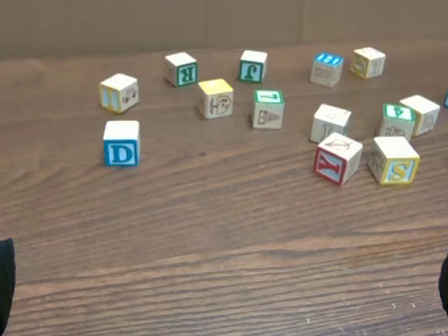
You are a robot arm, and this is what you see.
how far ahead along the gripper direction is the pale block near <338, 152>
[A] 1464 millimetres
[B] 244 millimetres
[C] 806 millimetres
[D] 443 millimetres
[B]

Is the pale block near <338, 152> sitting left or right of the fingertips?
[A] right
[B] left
[A]

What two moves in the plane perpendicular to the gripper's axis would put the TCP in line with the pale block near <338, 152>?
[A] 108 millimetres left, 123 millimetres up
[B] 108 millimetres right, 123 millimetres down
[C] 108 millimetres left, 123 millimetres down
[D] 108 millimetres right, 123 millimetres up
[B]

